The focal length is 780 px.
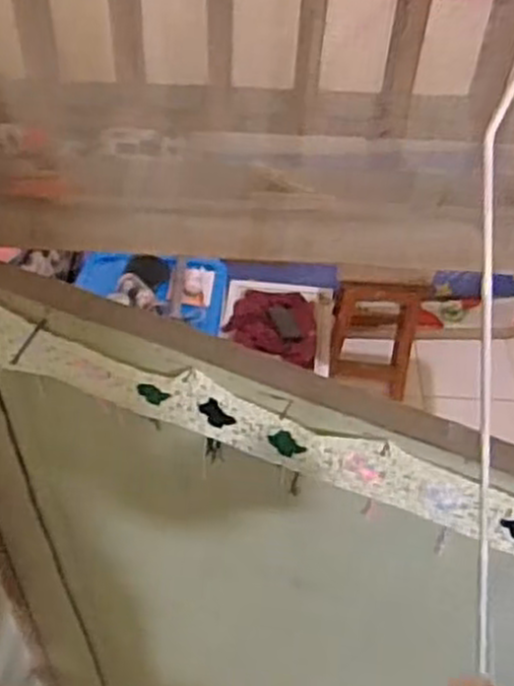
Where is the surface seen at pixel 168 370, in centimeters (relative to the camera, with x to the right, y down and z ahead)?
(-8.3, 2.8, 71.5)

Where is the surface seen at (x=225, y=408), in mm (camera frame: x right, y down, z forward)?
(-30, 64, 714)

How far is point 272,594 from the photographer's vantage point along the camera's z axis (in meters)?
0.968

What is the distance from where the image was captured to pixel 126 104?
2.442ft

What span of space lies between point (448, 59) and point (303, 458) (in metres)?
0.372

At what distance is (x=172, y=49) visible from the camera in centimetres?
71.8

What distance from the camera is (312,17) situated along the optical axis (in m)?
0.701

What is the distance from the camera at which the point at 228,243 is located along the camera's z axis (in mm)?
783

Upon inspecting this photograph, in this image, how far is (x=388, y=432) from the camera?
25.88 inches

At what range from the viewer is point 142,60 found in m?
0.728

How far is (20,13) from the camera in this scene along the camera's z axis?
0.701 m

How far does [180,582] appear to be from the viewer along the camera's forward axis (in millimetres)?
1086

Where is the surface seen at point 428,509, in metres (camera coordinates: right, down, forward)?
(0.149, 0.148, 0.677)

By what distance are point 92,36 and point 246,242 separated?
0.225 meters
